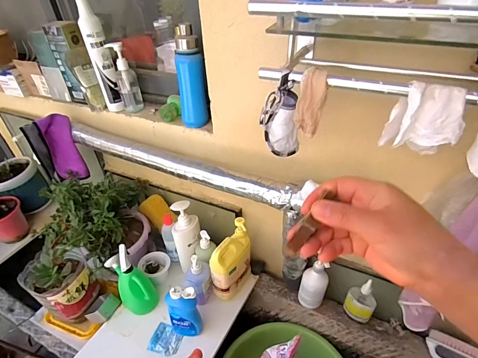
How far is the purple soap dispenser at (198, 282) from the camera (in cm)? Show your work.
Edges: (198, 257), (198, 304)
Real size: about 14.1 cm
Size in pixels = 304 - 257 = 47 px
Focal length: about 310 px
Distance from the camera = focal length * real size / size in pixels = 310 * 14.1 / 47 = 93.0 cm
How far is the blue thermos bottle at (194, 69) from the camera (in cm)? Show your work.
Edges: (184, 23), (196, 129)
Real size: about 28.0 cm
Size in pixels = sqrt((196 - 184)^2 + (129 - 23)^2) = 107 px
Distance from the camera = focal length * real size / size in pixels = 310 * 28.0 / 107 = 81.1 cm
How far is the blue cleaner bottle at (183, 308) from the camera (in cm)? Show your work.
Edges: (177, 286), (189, 336)
Real size: about 14.1 cm
Size in pixels = sqrt((189 - 177)^2 + (336 - 286)^2) = 51 px
Distance from the camera = focal length * real size / size in pixels = 310 * 14.1 / 51 = 85.7 cm
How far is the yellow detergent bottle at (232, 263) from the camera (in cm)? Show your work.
Edges: (240, 216), (223, 299)
Real size: about 25.5 cm
Size in pixels = sqrt((240 - 223)^2 + (299 - 216)^2) = 85 px
Distance from the camera = focal length * real size / size in pixels = 310 * 25.5 / 85 = 93.0 cm
